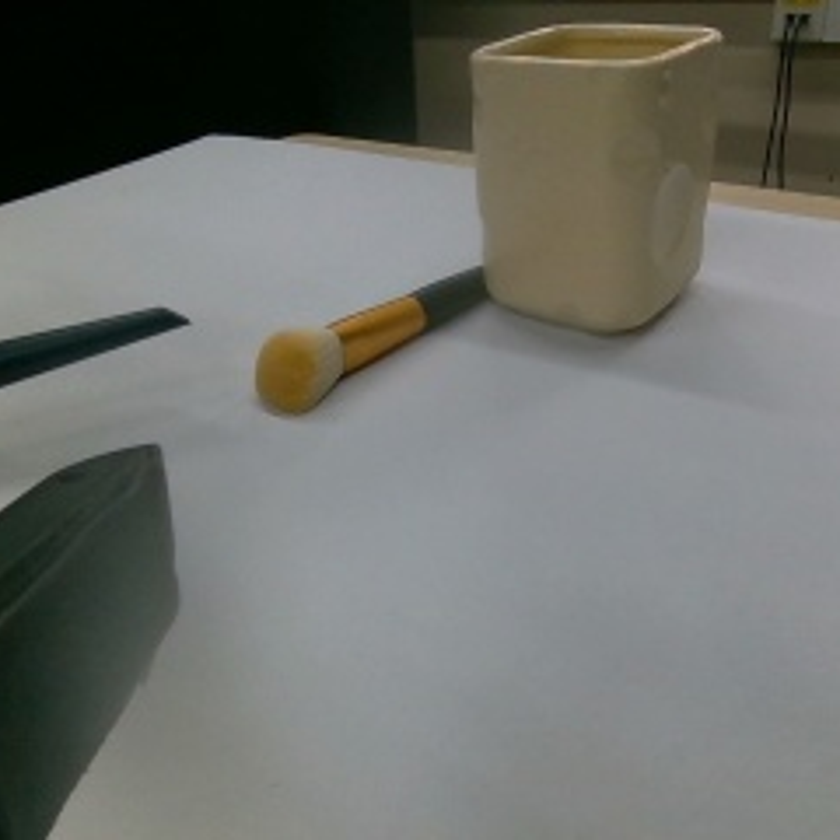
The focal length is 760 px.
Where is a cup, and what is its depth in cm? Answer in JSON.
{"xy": [593, 92], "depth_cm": 26.3}
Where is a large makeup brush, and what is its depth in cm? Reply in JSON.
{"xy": [309, 358], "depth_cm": 28.3}
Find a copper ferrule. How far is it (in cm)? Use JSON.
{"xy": [386, 323], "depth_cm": 31.5}
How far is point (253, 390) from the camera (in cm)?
30.7
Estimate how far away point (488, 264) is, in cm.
33.5
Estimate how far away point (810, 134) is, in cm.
137.7
